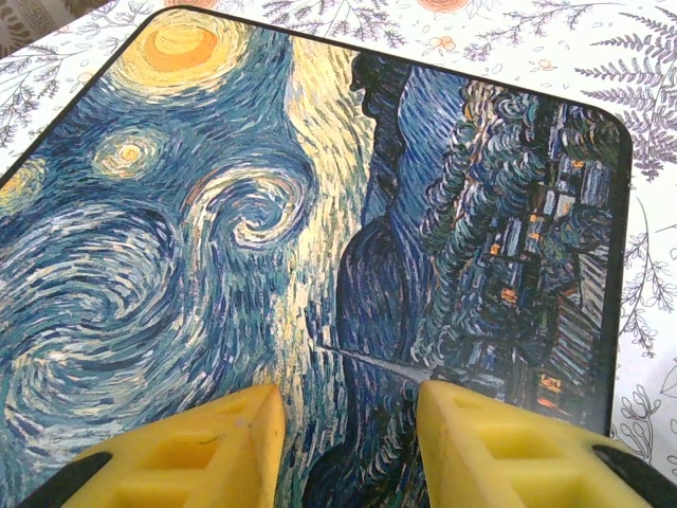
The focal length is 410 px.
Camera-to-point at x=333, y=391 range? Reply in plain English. The distance from the camera to the point at x=333, y=391 comes out to 96 mm.
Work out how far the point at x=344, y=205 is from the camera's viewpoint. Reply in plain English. The point at x=344, y=205 has a depth from the camera of 121 mm.
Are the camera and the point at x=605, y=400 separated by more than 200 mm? no
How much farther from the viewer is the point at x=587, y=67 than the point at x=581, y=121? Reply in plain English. In this image, the point at x=587, y=67 is behind the point at x=581, y=121 by roughly 132 mm.
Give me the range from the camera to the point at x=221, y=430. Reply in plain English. Looking through the camera, the point at x=221, y=430 is about 71 mm away.
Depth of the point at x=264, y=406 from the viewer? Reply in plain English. Looking through the camera, the point at x=264, y=406 is about 81 mm away.
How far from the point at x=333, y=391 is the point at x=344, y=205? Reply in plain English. A string stretched from the point at x=344, y=205 to the point at x=333, y=391 would measure 52 mm.
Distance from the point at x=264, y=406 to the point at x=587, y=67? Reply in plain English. As the crow flies, the point at x=587, y=67 to the point at x=264, y=406 is 296 mm.
